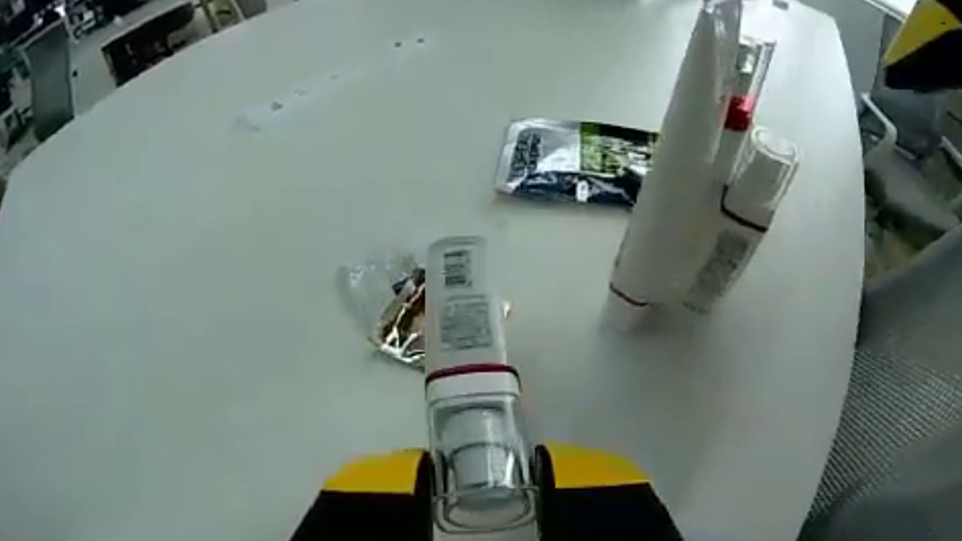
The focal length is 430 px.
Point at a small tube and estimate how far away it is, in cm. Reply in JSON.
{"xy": [481, 446], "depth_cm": 10.3}
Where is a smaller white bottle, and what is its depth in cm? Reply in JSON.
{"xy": [769, 159], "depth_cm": 15.7}
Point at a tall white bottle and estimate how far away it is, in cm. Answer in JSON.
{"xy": [666, 247], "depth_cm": 17.9}
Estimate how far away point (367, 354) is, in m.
0.231
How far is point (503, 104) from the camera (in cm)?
41.5
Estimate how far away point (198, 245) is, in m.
0.293
